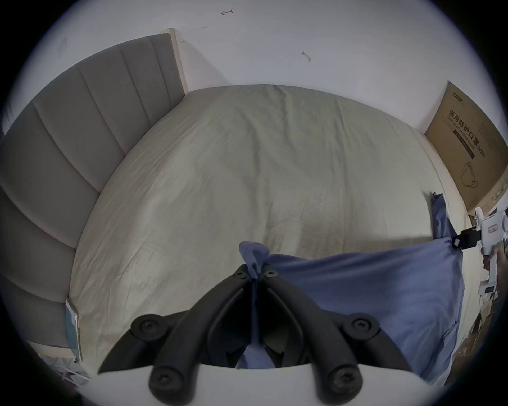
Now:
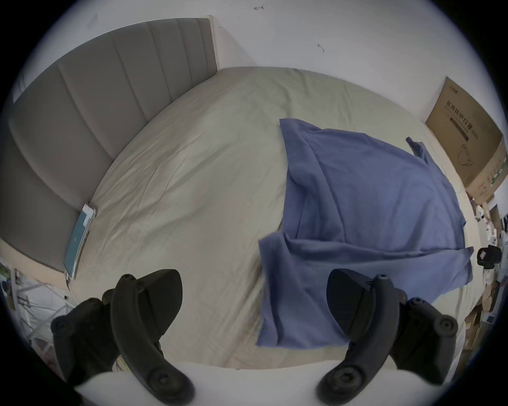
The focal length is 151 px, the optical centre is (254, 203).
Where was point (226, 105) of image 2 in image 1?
[171, 178]
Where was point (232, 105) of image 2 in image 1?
[178, 180]
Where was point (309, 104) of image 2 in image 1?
[286, 164]
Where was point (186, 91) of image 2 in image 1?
[141, 137]
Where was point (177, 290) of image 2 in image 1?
on the gripper
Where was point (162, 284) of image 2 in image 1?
on the gripper
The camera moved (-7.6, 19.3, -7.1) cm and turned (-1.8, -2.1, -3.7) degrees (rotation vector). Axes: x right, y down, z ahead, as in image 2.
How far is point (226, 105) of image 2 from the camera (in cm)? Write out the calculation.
In image 1: (171, 178)
Lens distortion: too large to triangulate
Estimated depth ≈ 34.2 cm
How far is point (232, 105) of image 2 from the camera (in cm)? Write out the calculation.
In image 1: (178, 180)
Lens distortion: too large to triangulate
Estimated depth ≈ 33.6 cm
